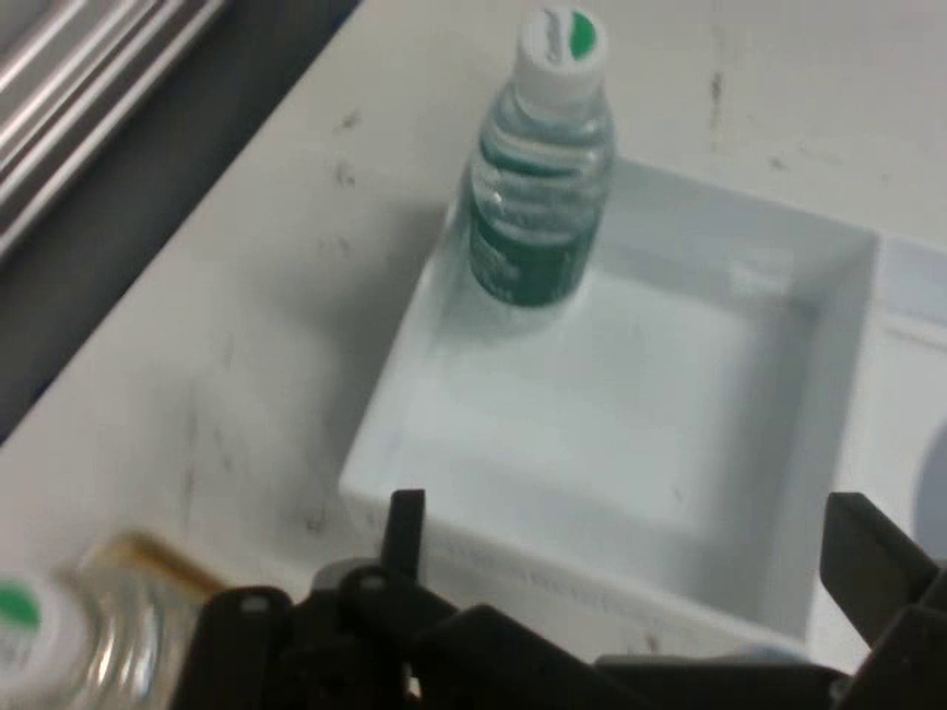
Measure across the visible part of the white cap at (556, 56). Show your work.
Physical size ≈ 3.0 cm
Opposite edges: (518, 51), (604, 63)
Size in the image = √((604 − 518)² + (63 − 51)²) = 87 px
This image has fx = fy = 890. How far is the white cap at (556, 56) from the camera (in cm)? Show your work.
Distance from the camera = focal length × physical size ÷ size in the image = 890 × 3.0 ÷ 87 = 30.7 cm
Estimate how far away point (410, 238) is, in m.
0.498
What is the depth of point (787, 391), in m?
0.463
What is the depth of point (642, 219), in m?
0.470
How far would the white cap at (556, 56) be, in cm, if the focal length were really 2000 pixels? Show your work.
Distance from the camera = focal length × physical size ÷ size in the image = 2000 × 3.0 ÷ 87 = 69.0 cm
